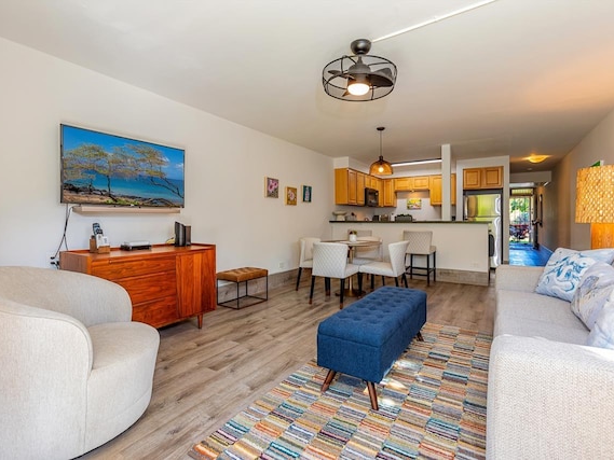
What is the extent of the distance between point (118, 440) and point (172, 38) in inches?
104

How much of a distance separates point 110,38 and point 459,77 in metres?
3.01

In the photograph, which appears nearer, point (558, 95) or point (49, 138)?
point (49, 138)

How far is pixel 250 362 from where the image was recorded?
2.47 m

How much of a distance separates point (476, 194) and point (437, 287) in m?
2.99

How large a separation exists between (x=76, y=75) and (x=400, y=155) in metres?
5.55

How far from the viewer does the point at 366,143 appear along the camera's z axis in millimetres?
5568

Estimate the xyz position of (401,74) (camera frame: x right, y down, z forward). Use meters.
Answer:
(0.90, -1.47, 2.94)

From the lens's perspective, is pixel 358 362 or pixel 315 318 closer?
pixel 358 362

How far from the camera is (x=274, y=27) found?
2212mm

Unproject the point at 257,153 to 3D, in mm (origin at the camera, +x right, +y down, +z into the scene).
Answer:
(-769, -1186, 4801)

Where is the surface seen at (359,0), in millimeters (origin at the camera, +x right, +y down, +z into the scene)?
(329, -1430, 1933)

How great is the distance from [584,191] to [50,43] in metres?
4.76

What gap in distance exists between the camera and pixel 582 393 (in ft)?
3.13

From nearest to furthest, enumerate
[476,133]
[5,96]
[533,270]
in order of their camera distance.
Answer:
1. [5,96]
2. [533,270]
3. [476,133]

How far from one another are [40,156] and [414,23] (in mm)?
3104

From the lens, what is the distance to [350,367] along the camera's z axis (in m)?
1.92

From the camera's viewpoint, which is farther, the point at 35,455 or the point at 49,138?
the point at 49,138

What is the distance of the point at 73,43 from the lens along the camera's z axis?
7.94 feet

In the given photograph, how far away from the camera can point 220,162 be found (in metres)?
4.19

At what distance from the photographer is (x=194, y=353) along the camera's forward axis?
2.60 m

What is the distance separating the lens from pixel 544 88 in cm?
325

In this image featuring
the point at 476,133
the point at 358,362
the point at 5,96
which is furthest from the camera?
the point at 476,133
